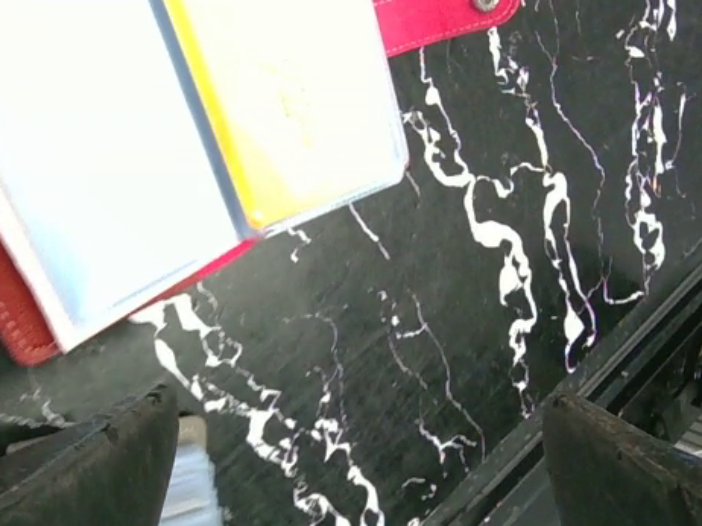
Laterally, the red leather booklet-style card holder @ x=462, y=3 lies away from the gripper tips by 3.7 centimeters to the right.
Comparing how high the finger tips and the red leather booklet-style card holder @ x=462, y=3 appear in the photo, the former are lower.
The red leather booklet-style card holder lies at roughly 23.9 centimeters from the camera.
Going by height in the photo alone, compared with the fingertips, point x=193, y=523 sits lower.
